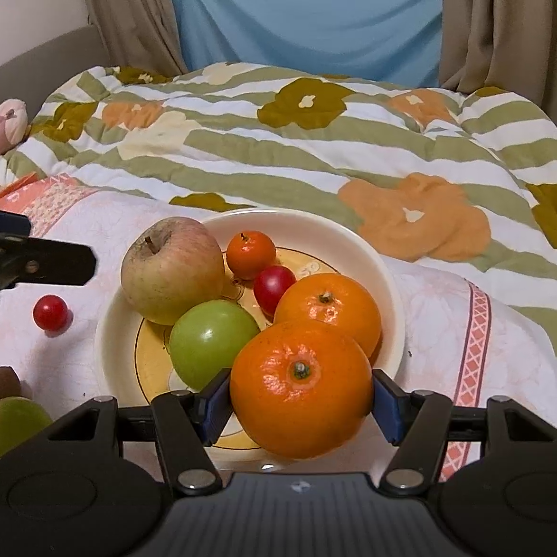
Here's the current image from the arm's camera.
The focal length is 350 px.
which direction in depth does the orange near (x=300, y=380) travel to get to the apple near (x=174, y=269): farther from the camera or closer to it?
(A) closer
(B) farther
(B)
quick one: does the orange near (x=300, y=380) move right or left to get to the apple?
(A) left
(B) right
(A)
Going by the photo, to move the orange near (x=300, y=380) to where the bowl near (x=134, y=367) is, would you go right or left?
(A) right
(B) left
(B)
In this image, would the kiwi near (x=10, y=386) be right or left of the bowl near (x=134, y=367)?
(A) left
(B) right
(A)
If you start at the apple and move toward the bowl near (x=134, y=367) in the picture, do you go down or up?
(A) up
(B) down
(B)
Is the orange near (x=300, y=380) more than 40 mm wide?
(A) No
(B) Yes
(B)
